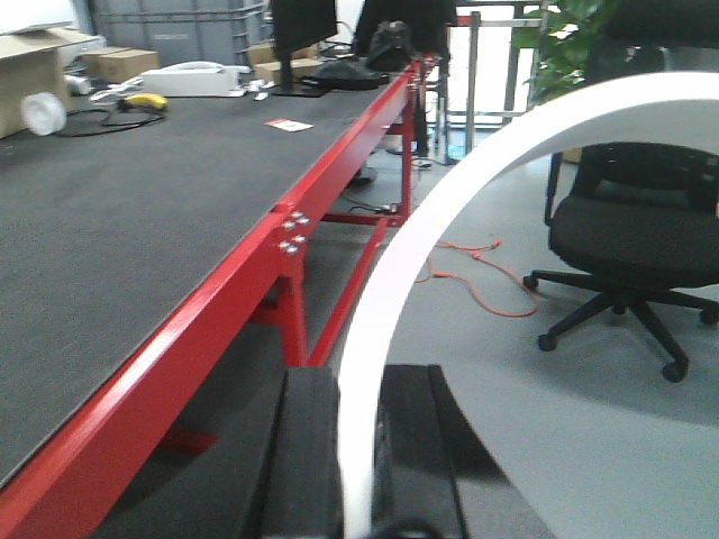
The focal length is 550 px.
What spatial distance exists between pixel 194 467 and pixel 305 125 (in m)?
1.20

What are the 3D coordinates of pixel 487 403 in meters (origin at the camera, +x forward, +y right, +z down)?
(1.959, 0.492, 0.567)

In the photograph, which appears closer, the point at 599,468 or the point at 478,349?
the point at 599,468

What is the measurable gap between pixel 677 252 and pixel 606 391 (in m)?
0.54

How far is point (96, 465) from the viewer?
1.713ft

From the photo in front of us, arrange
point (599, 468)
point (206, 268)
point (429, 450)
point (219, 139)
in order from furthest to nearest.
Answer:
point (599, 468), point (219, 139), point (206, 268), point (429, 450)

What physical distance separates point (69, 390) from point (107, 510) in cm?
12.4

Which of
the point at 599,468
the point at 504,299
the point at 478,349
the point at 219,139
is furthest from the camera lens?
the point at 504,299

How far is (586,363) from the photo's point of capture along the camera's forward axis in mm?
2071

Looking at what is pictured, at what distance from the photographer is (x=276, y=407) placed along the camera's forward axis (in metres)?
0.10

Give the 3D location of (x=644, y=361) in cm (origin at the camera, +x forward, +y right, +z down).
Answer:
(206.9, 109.8, 43.9)

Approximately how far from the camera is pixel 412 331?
236.9cm

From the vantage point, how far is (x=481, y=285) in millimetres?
2623

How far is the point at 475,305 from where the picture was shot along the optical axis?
2.48 meters

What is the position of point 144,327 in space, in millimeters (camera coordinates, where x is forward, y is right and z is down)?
(686, -249, 104)

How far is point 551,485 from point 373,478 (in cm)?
180.8

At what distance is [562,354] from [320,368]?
2211mm

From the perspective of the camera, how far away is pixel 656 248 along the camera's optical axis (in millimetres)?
1821

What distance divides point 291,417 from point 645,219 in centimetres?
218.7

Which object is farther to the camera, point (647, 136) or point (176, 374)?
point (176, 374)

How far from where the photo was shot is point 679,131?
131 millimetres

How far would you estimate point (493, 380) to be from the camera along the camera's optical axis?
6.751 ft

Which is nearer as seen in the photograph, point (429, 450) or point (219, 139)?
point (429, 450)
